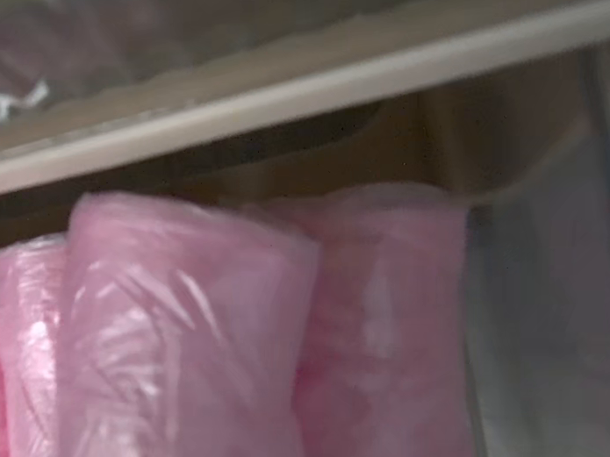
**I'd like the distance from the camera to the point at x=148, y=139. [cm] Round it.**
8 centimetres

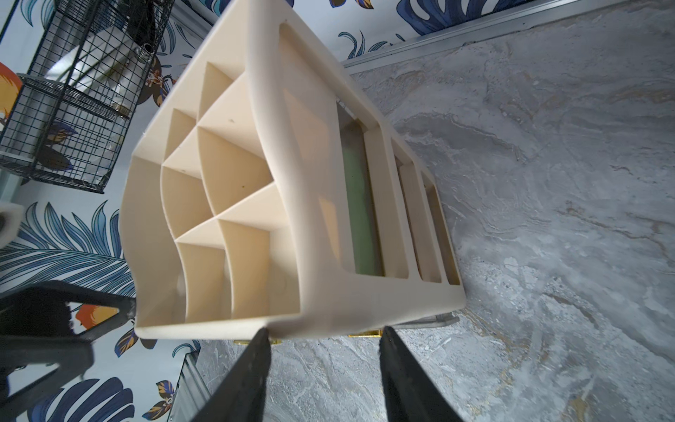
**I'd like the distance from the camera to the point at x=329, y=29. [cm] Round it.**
47 centimetres

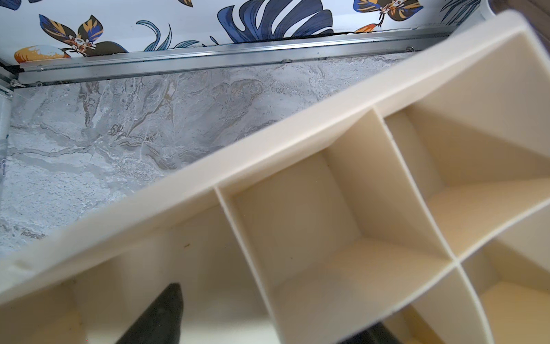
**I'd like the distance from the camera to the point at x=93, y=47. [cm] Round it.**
37 centimetres

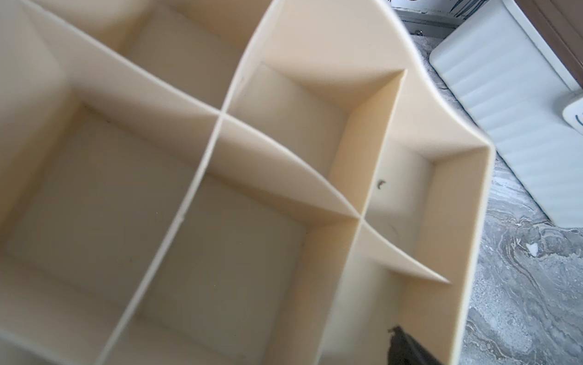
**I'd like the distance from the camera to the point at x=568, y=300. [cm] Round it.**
49 centimetres

